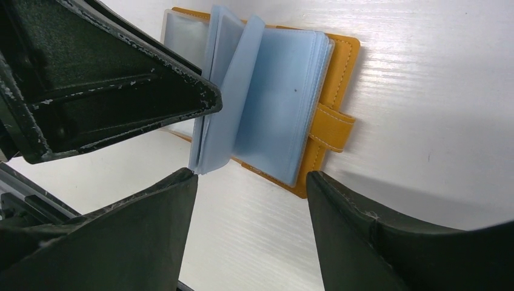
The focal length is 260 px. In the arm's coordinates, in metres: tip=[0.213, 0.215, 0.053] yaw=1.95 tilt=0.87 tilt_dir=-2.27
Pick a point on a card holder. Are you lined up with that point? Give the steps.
Card holder: pixel (331, 124)
Going straight down, the gripper lands at: (275, 165)
Error right in the picture ≈ 0.036 m
Error up in the picture ≈ 0.030 m
Picture right, in the arm's axes = (cos(yaw), sin(yaw)) = (cos(1.95), sin(1.95)) = (-0.370, 0.929)
Picture up, in the arm's axes = (-sin(yaw), cos(yaw)) = (-0.929, -0.370)
Move = error right · picture right + error up · picture up = 0.036 · (-0.370, 0.929) + 0.030 · (-0.929, -0.370) = (-0.041, 0.022) m
New position = tip + move = (0.213, 0.215) + (-0.041, 0.022) = (0.172, 0.237) m
Distance to move = √((-0.041)² + 0.022²) = 0.047 m
Lined up (within 0.02 m)? 0.047 ≥ 0.02, so no
